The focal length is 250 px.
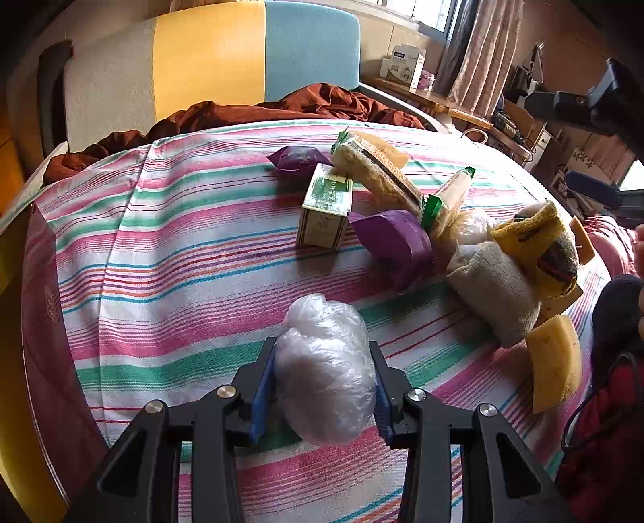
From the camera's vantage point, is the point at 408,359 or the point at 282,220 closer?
the point at 408,359

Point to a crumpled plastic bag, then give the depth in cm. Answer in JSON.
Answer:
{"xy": [326, 370], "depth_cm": 8.3}

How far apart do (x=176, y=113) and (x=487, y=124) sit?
126.1cm

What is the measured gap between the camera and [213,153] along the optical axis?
0.234m

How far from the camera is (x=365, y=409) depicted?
8.2 cm

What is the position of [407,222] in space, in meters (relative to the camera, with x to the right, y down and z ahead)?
(0.055, -0.037, 0.147)

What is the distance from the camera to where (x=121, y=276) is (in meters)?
0.130

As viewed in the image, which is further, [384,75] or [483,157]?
[384,75]

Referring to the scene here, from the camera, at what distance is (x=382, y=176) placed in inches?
7.13

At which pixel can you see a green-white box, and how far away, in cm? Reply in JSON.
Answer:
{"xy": [326, 205], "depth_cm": 14.9}

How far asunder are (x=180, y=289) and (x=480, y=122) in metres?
1.286

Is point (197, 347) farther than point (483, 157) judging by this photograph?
No

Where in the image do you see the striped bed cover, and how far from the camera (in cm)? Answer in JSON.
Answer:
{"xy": [168, 249], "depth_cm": 15.3}

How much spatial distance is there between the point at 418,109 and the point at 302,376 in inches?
40.68

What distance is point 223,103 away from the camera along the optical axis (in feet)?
1.995

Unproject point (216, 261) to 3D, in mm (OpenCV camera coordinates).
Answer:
(-67, -13, 148)

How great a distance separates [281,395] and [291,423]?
1.3cm

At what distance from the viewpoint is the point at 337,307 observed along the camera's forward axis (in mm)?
109

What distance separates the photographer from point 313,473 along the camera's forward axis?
0.086 metres

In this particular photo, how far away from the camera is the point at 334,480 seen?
84 millimetres
